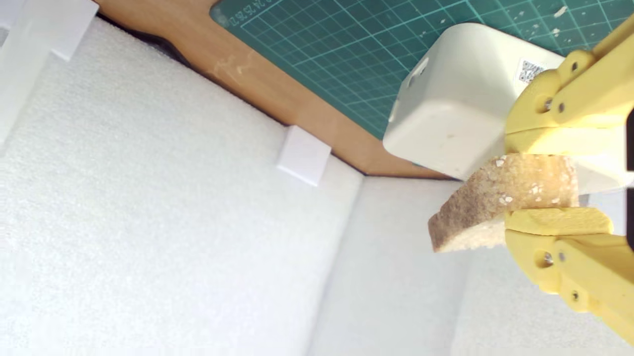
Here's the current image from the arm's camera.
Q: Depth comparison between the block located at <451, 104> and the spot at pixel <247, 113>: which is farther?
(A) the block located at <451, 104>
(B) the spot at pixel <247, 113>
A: B
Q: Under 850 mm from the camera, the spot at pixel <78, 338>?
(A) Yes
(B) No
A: A
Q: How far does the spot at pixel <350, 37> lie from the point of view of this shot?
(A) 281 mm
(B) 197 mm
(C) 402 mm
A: A
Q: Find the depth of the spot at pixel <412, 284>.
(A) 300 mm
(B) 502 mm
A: B
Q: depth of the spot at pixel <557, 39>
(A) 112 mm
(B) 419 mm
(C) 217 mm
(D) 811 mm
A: C
